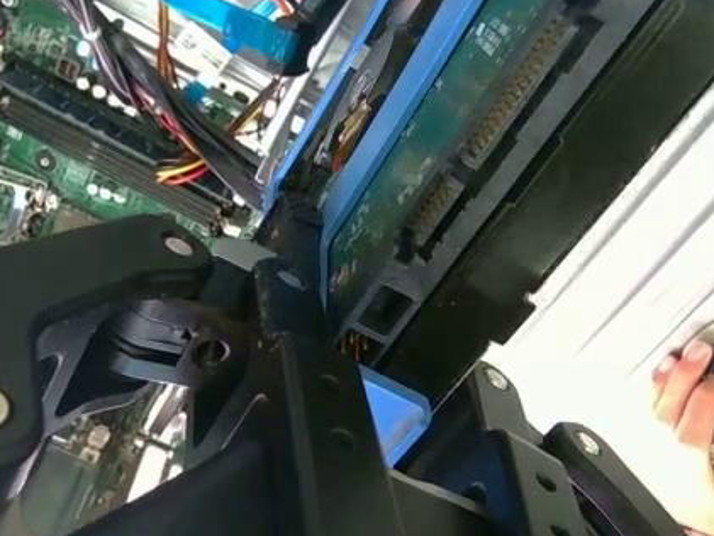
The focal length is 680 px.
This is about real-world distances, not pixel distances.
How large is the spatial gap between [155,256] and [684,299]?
416mm

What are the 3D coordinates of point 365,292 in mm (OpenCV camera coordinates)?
(1, 4, 115)

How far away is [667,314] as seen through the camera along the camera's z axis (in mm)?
446

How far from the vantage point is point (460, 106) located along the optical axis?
0.366 feet

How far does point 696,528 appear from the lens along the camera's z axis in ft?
1.51

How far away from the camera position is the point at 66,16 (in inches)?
13.38

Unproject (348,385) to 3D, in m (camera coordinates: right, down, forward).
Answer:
(-0.001, 0.016, 0.090)

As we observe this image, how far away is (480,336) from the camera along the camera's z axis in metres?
0.12

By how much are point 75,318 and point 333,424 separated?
0.04m

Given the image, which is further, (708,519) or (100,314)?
(708,519)

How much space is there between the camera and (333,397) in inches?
3.35

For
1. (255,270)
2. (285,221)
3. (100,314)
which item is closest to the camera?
(100,314)

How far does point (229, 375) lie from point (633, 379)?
424 millimetres

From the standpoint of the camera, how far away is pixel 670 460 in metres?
0.44

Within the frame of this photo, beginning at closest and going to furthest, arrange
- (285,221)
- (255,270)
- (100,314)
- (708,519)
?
(100,314) < (255,270) < (285,221) < (708,519)

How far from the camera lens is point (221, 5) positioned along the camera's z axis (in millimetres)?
179

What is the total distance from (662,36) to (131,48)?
25.5 centimetres

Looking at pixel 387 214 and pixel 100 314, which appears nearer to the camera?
pixel 100 314

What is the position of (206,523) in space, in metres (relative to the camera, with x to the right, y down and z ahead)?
(-0.015, 0.026, 0.067)

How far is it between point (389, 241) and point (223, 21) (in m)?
0.10

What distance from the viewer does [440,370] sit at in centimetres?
12.1
